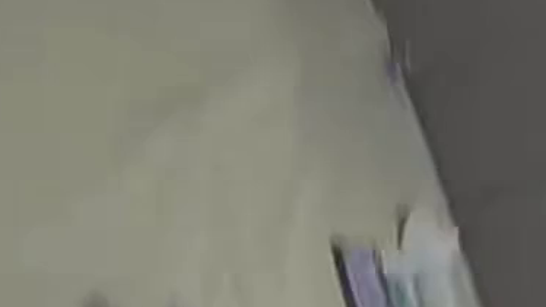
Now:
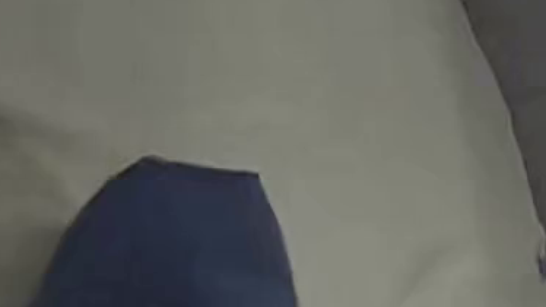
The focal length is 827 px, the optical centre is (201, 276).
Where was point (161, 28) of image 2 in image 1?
out of view
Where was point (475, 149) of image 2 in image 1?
out of view
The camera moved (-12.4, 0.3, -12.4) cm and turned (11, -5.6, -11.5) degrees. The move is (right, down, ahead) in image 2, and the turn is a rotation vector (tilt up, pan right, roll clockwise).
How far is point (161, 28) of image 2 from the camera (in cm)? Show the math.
In image 1: out of view, so can't triangulate
Depth ~ 32.6 cm
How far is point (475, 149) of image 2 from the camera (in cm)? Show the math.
In image 1: out of view, so can't triangulate
Depth ~ 91.3 cm
